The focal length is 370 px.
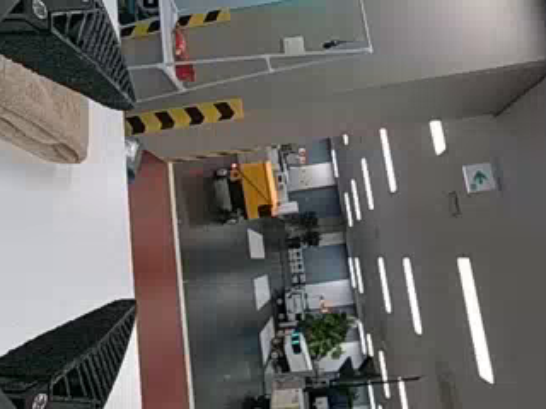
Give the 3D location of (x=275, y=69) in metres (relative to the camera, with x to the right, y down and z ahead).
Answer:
(0.017, -0.836, 2.273)

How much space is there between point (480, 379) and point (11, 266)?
468.5cm

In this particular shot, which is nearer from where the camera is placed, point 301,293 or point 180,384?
point 180,384

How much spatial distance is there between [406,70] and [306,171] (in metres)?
10.273

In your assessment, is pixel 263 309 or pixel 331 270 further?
pixel 331 270

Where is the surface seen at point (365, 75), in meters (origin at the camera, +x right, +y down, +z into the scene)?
(0.559, -0.774, 2.198)

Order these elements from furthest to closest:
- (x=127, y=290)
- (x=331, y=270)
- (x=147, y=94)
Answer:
(x=331, y=270) → (x=147, y=94) → (x=127, y=290)

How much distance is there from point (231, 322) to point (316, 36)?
3.674m

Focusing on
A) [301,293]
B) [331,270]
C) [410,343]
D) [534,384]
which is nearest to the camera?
[534,384]

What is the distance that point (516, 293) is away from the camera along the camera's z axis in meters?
2.966

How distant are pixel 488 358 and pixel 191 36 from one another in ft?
12.885

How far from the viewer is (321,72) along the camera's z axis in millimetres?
2236

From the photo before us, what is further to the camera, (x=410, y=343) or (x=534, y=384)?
(x=410, y=343)

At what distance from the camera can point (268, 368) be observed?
6727 mm

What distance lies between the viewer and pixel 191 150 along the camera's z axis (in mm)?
2879

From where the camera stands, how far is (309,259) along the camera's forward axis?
12197 millimetres

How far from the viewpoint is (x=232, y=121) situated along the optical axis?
242.9 centimetres

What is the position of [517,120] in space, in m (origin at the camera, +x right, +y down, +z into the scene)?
(1.769, -0.611, 2.600)

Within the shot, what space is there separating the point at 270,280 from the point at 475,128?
20.823 ft

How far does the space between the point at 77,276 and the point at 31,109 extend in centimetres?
21.2

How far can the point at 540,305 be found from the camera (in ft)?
8.703

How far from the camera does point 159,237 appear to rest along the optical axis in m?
2.998

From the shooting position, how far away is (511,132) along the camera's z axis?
271.8 centimetres
